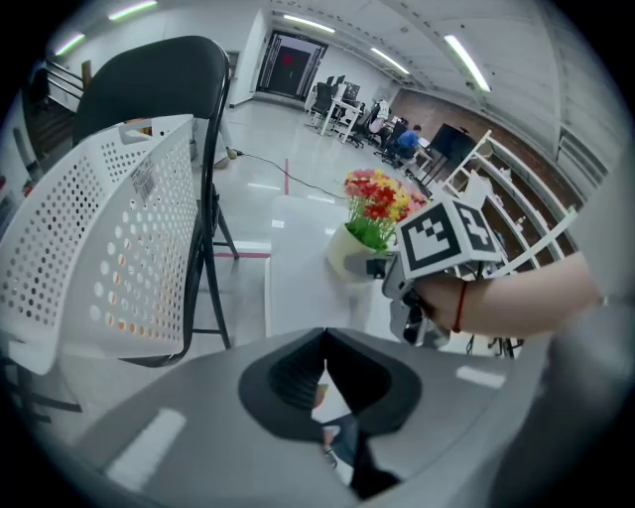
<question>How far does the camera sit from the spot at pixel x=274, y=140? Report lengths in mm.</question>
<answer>1628</answer>
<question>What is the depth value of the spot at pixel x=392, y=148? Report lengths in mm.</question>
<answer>2932</answer>
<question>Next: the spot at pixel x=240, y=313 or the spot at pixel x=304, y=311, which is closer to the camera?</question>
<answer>spot at pixel x=304, y=311</answer>
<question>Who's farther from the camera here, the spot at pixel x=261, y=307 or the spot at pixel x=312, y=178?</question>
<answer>spot at pixel x=312, y=178</answer>
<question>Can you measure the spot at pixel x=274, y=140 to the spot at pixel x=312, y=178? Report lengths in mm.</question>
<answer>946</answer>
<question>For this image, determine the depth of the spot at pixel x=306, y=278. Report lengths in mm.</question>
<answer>287</answer>
